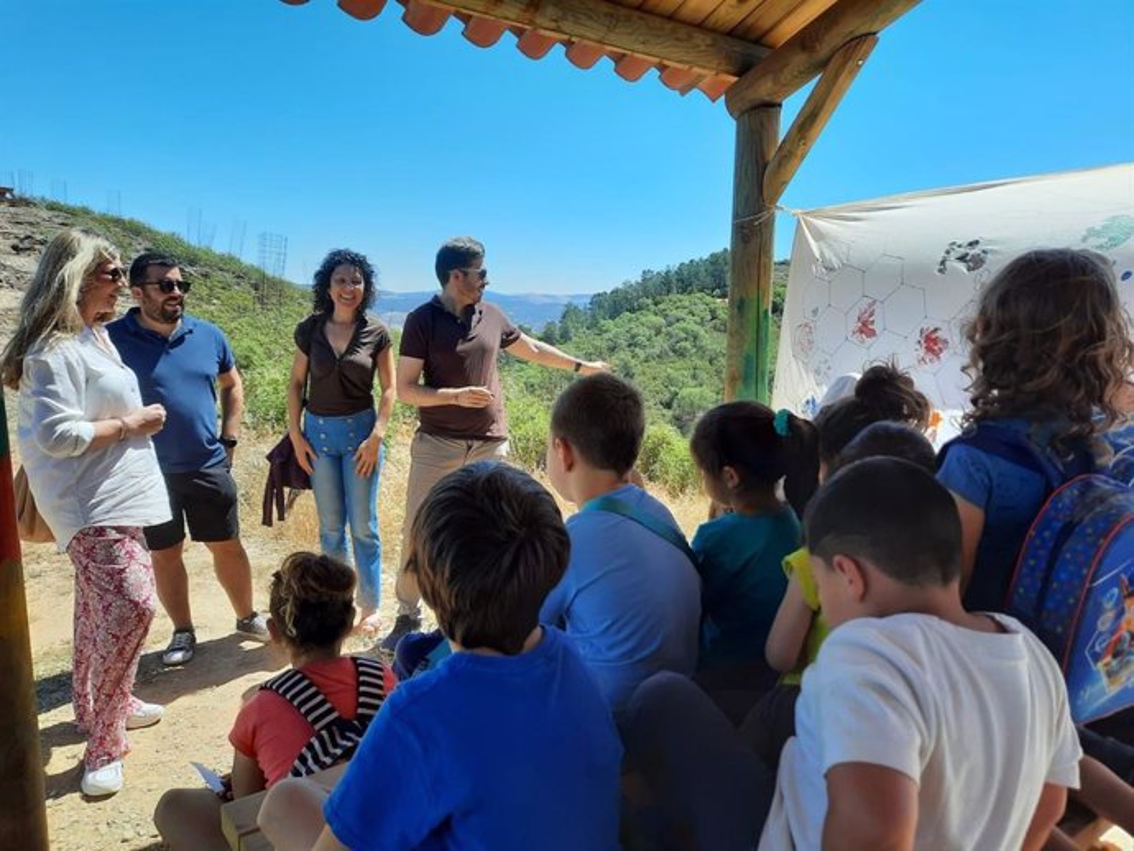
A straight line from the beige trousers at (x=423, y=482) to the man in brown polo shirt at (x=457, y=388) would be 0.45 m long.
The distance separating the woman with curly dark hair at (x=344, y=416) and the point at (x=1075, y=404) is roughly 2.83 m.
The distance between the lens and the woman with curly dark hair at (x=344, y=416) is 3.86 m.
